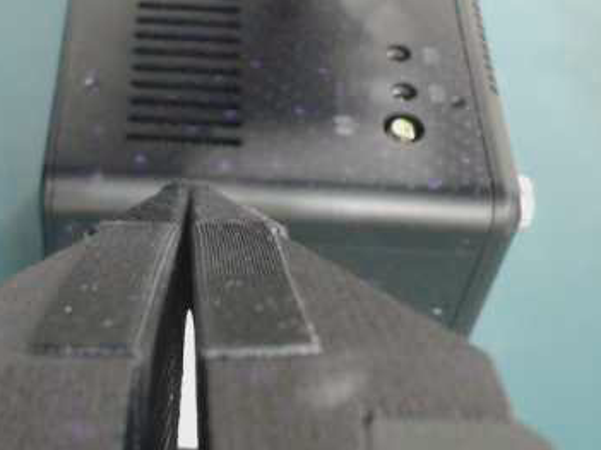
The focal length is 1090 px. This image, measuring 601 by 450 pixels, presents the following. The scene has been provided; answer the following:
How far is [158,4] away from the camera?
11.89 inches

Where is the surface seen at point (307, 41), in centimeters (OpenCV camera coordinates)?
(0.2, -5.1, 30.0)

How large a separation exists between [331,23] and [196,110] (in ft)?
0.173

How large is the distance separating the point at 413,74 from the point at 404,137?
0.91 inches

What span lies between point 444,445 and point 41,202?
198 millimetres

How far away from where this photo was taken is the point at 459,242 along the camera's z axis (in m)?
0.278

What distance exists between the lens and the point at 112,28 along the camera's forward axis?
293 millimetres

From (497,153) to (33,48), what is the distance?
35.0cm

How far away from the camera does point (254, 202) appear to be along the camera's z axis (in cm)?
26.7

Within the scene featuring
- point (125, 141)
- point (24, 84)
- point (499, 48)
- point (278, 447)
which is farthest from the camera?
point (499, 48)

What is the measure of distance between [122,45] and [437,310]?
0.112m

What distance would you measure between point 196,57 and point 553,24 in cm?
38.7

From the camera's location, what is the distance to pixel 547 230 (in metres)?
0.531

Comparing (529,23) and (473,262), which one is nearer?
(473,262)

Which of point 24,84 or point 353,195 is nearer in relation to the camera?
point 353,195

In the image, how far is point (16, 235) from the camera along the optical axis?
0.488 m

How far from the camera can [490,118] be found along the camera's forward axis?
0.948ft

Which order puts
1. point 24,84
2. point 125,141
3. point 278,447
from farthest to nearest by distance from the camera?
point 24,84, point 125,141, point 278,447

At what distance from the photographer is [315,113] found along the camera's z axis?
283 millimetres

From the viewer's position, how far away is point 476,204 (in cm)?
27.4

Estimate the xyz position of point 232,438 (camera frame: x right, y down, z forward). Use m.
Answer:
(-0.005, 0.015, 0.076)

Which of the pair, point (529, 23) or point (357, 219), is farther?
point (529, 23)

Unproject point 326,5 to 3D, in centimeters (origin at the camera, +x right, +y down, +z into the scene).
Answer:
(0.7, -6.3, 31.0)
